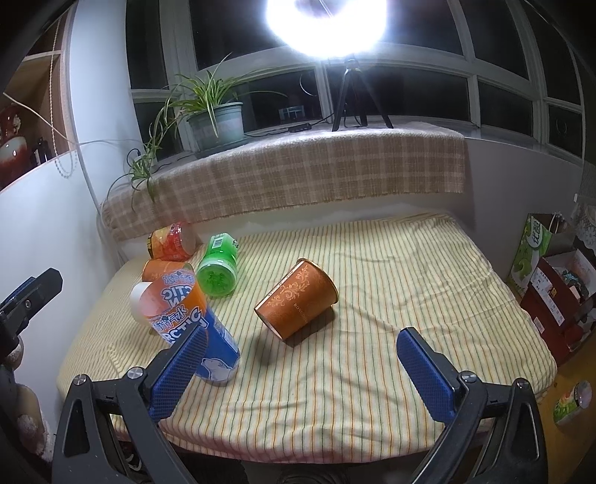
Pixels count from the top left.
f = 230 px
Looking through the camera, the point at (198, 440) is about 17.3 cm away.
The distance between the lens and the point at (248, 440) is 16.8 cm.
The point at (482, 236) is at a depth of 47.5 cm.
